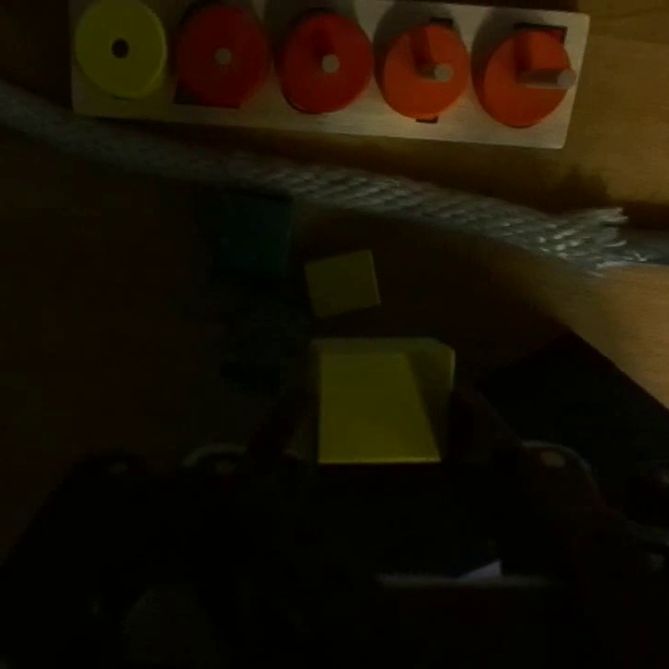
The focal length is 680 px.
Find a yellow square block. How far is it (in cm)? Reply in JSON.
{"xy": [378, 405], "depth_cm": 15.8}
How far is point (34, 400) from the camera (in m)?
0.359
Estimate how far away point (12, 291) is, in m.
0.338
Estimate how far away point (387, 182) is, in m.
0.302
